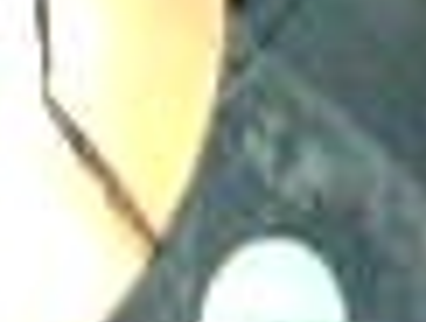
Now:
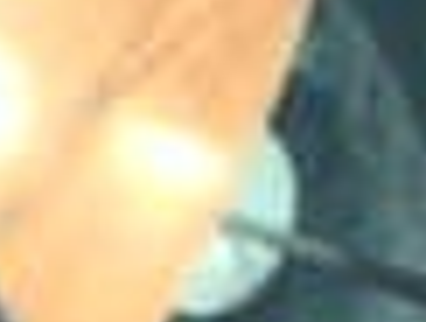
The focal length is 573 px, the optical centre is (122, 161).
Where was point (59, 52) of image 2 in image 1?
[103, 98]
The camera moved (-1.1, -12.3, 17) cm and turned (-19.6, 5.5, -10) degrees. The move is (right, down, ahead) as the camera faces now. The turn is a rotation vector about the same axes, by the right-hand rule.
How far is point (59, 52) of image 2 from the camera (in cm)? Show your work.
In image 1: (103, 98)
Lens distortion: small
Without the rotation = (103, 98) rotated by (19.6, -5.5, 10) degrees = (73, -125)
Shift in y = -125 - 52 = -177 px
Pixels from centre = -125 - 161 = -286 px
Depth = (focal length × move down - pixels from centre × move ahead) / shift = (573 × (-12.3) - (-286) × 17) / (-177) = (-7047.9 - (-4862)) / (-177) = -2185.9 / (-177) = 12.3 cm
